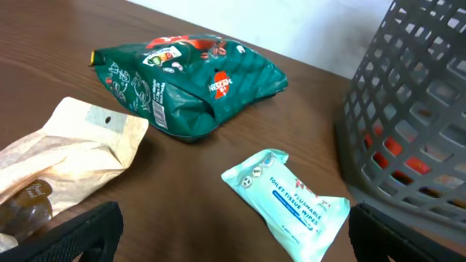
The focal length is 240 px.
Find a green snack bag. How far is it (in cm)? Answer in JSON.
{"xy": [194, 80], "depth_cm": 29.4}
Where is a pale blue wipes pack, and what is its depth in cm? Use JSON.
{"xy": [287, 204], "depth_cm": 22.6}
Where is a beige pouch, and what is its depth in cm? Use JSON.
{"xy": [65, 160], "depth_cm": 19.2}
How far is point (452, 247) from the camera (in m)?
0.290
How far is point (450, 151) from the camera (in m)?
0.202
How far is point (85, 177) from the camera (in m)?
0.192
